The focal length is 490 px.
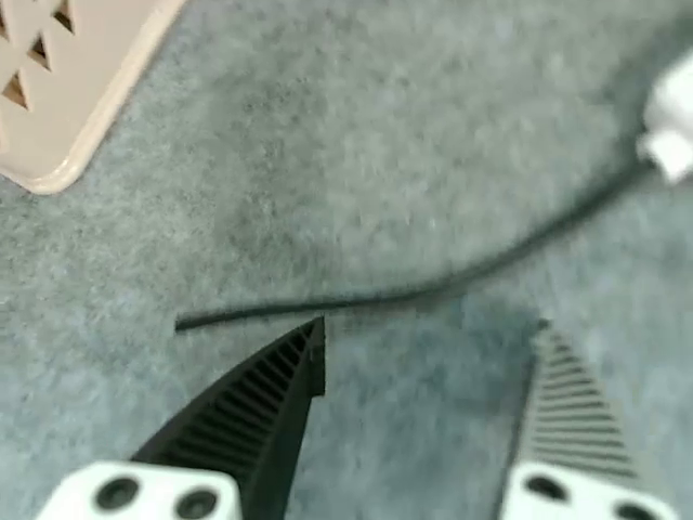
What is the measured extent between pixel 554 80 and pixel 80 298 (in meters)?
0.14

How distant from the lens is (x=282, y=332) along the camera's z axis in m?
0.12

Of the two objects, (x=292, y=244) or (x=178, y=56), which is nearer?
(x=292, y=244)

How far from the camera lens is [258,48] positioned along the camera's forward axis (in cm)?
13.8

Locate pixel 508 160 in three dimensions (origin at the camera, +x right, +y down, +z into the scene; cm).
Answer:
(3.6, -2.2, 10.9)

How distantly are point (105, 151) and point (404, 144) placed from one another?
0.09 metres

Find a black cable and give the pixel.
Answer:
(433, 291)

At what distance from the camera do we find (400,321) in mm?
110

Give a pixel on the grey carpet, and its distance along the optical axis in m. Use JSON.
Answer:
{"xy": [357, 163], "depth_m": 0.121}

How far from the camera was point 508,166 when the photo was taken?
109 millimetres

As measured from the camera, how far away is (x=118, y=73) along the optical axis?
0.15 metres

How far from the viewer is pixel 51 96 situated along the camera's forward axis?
0.15 metres

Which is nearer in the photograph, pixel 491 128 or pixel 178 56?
pixel 491 128

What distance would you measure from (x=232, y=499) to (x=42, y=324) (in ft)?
0.34

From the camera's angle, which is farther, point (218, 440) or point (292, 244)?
point (292, 244)

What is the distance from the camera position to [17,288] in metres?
0.15

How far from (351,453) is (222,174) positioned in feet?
0.26

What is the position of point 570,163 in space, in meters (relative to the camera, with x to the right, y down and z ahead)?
(0.048, -0.021, 0.105)

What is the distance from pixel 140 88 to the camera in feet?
0.49
